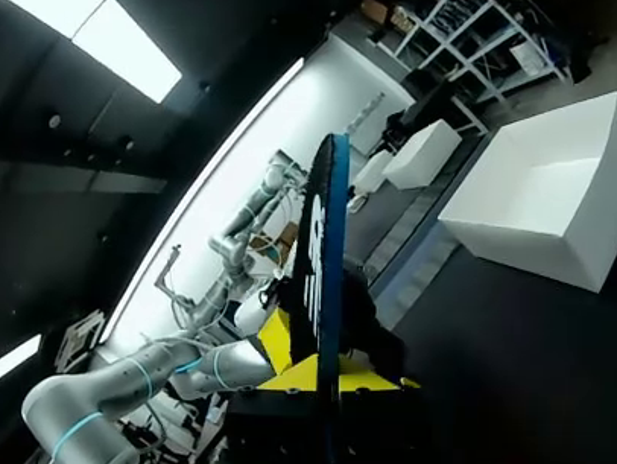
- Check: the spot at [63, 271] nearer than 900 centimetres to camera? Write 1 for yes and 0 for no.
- 1
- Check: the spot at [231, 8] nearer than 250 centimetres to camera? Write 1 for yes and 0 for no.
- 0
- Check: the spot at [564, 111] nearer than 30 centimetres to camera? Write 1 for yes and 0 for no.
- 0
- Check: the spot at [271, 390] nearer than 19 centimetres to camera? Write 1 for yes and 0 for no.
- 1
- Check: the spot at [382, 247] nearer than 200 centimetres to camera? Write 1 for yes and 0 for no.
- 1
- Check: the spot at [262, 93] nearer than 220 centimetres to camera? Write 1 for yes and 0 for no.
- 0
